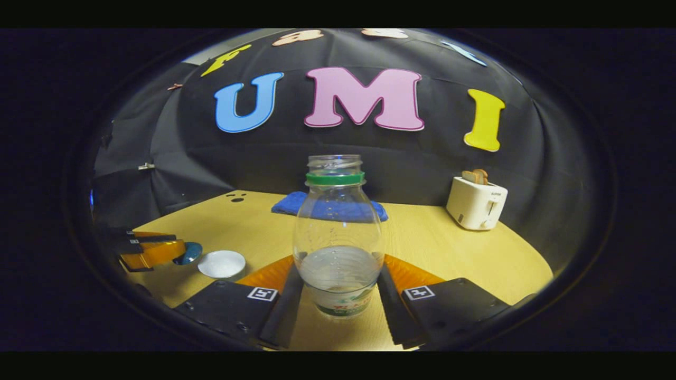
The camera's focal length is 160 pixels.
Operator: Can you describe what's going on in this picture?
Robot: A fisheye view shows a gripper with orange and black fingers around a clear plastic bottle on a light wooden table. A folded blue cloth, a white toaster and a small white dish are also on the table. Behind it, a dark cloth backdrop is decorated with large colorful letters.
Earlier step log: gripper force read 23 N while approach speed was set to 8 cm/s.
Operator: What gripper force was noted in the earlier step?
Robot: 23 N
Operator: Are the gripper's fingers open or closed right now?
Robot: The fingers are apart, with the bottle between them, so the gripper is open at least partway.
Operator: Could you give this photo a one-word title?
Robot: Bottle
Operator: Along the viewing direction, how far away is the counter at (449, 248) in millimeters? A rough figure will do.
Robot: 293 millimetres
